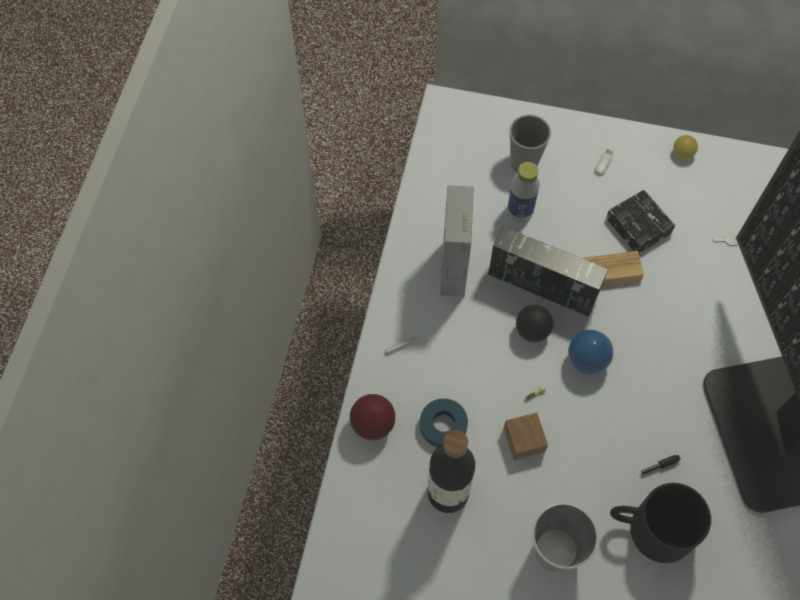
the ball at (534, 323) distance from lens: 1.5 metres.
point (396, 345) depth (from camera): 1.6 metres.
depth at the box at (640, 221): 1.6 metres.
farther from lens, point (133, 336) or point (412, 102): Point (412, 102).
